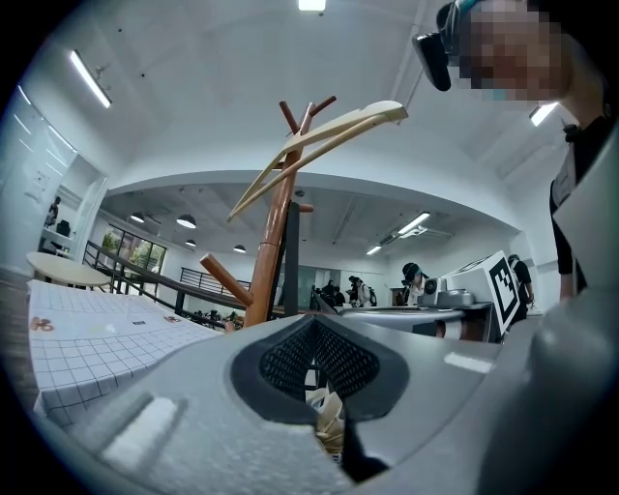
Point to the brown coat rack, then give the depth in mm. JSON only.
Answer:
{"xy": [275, 241], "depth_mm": 223}

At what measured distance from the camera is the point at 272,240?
22.1 cm

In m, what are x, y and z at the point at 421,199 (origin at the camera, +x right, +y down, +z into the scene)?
(1.170, -0.487, 1.294)

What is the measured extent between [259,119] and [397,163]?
5.979ft

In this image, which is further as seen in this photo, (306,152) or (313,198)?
(313,198)

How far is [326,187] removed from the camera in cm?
138.4

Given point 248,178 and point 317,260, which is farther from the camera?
point 317,260

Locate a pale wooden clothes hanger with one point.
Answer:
(320, 145)

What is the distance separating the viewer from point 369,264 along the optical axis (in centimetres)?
572.8

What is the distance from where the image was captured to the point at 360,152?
137.5 cm

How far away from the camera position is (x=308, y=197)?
3.663 meters

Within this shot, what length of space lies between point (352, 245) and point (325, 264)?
1320 millimetres

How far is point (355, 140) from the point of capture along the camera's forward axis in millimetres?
1431

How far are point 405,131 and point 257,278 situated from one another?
8.365 feet

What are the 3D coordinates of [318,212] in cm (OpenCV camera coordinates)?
(23.0, -98.1, 421.6)

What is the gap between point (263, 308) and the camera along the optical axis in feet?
0.629

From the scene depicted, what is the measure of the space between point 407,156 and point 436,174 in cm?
42.2

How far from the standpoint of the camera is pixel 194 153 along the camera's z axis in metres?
1.378
